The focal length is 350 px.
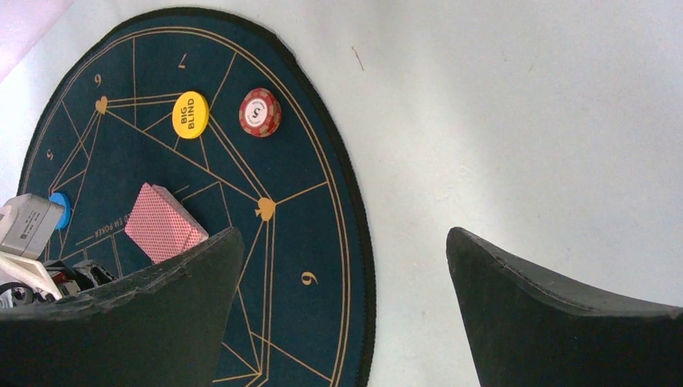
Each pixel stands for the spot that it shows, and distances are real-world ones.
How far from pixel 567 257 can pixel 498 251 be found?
153 millimetres

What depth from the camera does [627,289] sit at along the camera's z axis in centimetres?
21.3

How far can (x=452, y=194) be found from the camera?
26.0 cm

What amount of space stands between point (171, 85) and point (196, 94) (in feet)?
0.163

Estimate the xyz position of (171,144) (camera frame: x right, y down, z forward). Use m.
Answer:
(-0.193, -0.055, 0.385)

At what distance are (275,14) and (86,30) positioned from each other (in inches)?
12.59

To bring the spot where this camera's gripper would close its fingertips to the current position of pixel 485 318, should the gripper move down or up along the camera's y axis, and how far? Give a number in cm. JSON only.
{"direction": "down", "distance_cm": 2.1}

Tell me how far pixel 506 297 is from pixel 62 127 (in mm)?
596

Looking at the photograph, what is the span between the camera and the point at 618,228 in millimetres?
216

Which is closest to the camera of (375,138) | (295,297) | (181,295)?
(181,295)

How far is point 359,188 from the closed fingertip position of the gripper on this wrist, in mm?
144

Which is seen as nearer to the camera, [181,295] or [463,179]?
[181,295]

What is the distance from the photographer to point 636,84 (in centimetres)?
21.4

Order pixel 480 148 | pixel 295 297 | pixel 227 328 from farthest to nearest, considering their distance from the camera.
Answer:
pixel 227 328
pixel 295 297
pixel 480 148

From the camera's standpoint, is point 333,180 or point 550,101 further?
point 333,180

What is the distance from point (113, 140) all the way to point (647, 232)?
0.530 meters

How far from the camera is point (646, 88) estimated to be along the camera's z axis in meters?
0.212

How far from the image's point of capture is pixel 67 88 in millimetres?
476

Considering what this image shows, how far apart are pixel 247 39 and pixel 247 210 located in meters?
0.169

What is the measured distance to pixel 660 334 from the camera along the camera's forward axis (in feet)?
0.157

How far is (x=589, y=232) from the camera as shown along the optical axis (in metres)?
0.222

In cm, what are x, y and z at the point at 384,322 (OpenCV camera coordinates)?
(3.2, 10.4, 27.9)

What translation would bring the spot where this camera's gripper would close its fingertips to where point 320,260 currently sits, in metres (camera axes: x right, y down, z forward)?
(-0.020, 0.040, 0.149)

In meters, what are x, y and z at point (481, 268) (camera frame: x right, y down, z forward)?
(0.044, 0.024, 0.110)

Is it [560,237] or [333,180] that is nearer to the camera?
[560,237]

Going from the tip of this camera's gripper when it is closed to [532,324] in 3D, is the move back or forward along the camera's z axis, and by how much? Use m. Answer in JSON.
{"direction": "back", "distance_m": 0.069}

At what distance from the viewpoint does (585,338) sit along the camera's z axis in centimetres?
6.3
